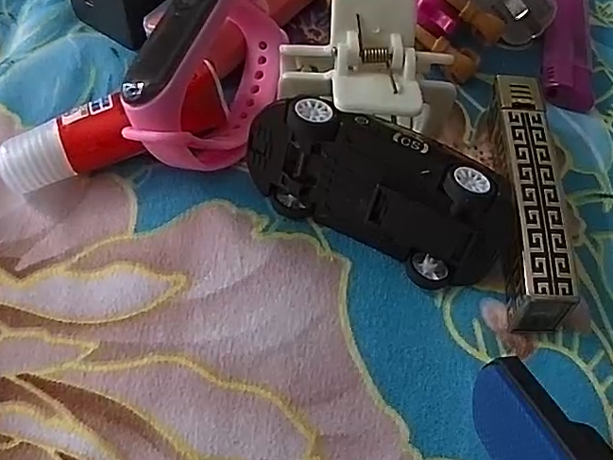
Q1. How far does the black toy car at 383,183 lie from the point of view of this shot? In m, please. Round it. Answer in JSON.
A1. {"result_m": 0.14}

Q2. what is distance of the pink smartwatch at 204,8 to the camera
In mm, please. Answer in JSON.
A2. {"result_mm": 157}

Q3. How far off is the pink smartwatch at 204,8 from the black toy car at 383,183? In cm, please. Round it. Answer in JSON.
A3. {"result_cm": 7}

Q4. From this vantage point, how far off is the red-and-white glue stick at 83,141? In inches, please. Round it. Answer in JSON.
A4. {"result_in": 7}

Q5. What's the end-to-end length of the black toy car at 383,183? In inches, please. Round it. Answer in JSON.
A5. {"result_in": 3}

